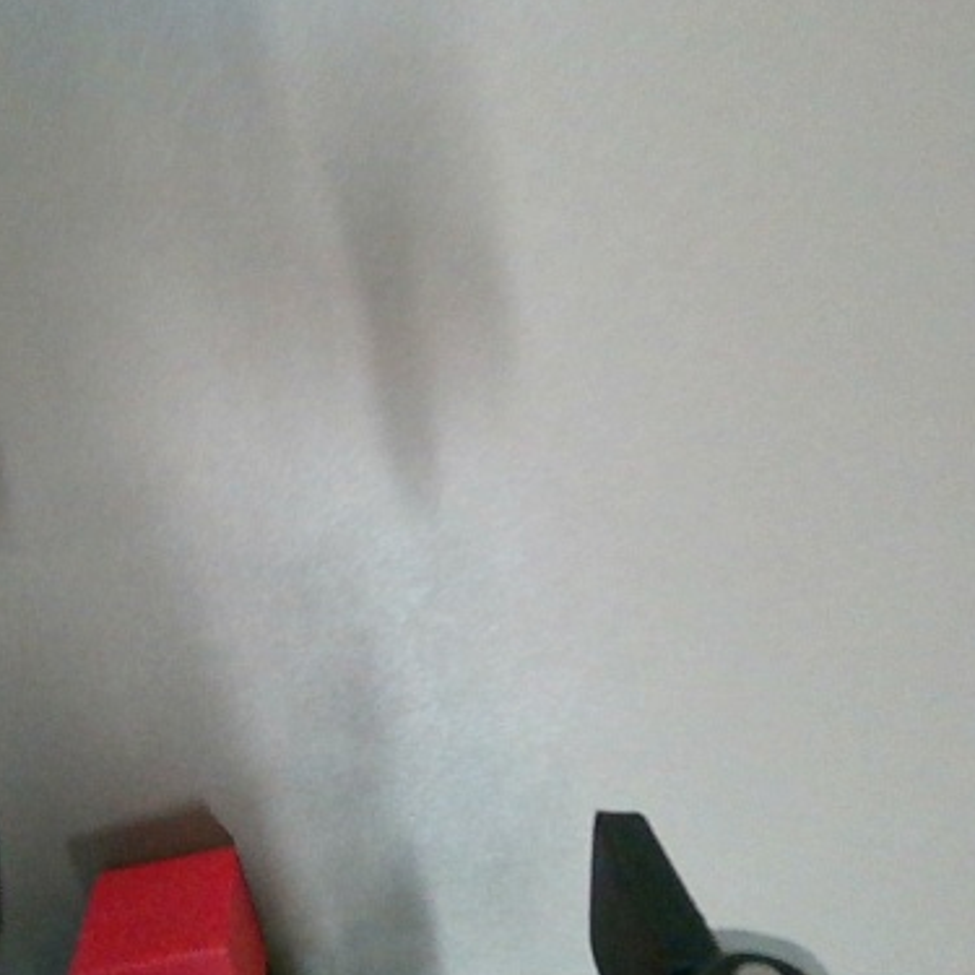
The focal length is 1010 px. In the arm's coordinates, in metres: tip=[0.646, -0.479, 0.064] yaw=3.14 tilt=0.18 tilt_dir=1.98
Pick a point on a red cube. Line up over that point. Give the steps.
Red cube: at (172, 958)
Spot straight below the gripper: (294, 703)
Offset right in the picture ~ -0.026 m
Offset up in the picture ~ -0.035 m
Picture right, in the arm's axes = (cos(yaw), sin(yaw)) = (cos(3.14), sin(3.14)) = (-1.000, 0.002)
Picture up, in the arm's axes = (-sin(yaw), cos(yaw)) = (-0.002, -1.000)
Move = offset right * picture right + offset up * picture up = -0.026 * (-1.000, 0.002) + (-0.035) * (-0.002, -1.000) = (0.026, 0.035) m
Target = tip + move = (0.646, -0.479) + (0.026, 0.035) = (0.672, -0.444) m
Distance to move = sqrt(0.026**2 + 0.035**2) = 0.044 m
Lined up already (within 0.02 m)? 0.044 >= 0.02, so no
